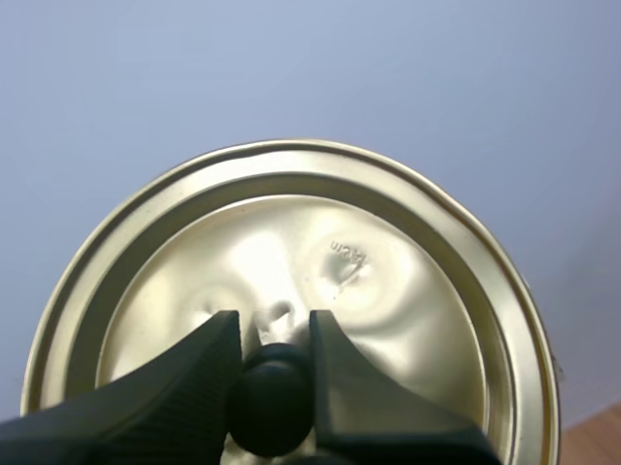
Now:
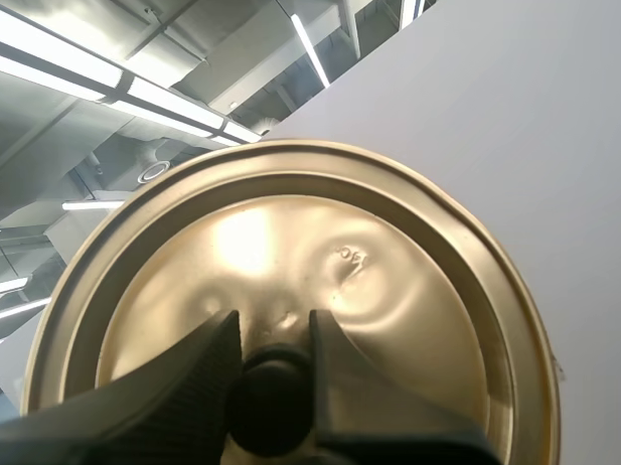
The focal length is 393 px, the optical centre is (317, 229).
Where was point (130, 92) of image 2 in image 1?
out of view
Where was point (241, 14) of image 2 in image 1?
out of view
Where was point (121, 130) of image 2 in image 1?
out of view
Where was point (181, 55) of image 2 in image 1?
out of view
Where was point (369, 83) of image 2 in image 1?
out of view
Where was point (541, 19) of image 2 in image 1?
out of view
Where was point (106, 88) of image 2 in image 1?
out of view
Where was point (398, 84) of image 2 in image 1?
out of view
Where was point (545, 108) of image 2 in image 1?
out of view
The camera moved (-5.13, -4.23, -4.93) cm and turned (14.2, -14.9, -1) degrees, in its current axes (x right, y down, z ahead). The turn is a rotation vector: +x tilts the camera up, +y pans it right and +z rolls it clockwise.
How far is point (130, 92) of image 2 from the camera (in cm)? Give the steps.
Same point in image 1: out of view, so can't triangulate
Depth by eye: about 89.1 cm
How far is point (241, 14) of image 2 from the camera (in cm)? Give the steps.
Same point in image 1: out of view, so can't triangulate
Depth by eye: about 125.2 cm
